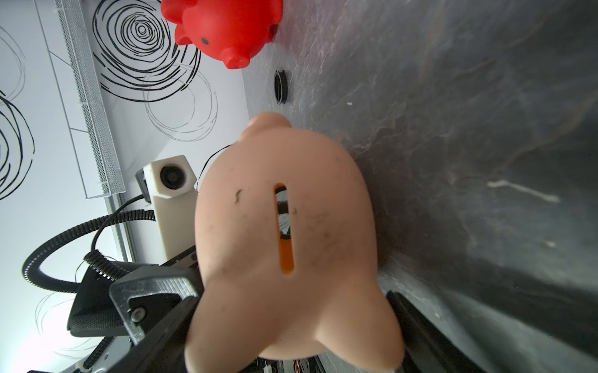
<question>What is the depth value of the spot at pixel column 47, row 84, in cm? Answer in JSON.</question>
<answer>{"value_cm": 48.9}</answer>
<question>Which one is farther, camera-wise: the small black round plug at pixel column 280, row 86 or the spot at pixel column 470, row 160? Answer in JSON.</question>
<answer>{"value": "small black round plug at pixel column 280, row 86"}</answer>
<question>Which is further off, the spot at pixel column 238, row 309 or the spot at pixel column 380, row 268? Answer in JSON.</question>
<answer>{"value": "spot at pixel column 380, row 268"}</answer>
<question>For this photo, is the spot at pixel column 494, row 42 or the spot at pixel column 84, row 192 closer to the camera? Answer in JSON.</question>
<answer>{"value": "spot at pixel column 494, row 42"}</answer>
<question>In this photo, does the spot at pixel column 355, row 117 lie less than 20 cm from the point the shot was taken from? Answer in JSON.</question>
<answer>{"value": true}</answer>
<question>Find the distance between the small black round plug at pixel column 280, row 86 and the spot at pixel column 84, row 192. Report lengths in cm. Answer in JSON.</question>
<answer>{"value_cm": 59.7}</answer>
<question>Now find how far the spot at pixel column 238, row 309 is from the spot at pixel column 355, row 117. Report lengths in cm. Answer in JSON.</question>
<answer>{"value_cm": 11.3}</answer>
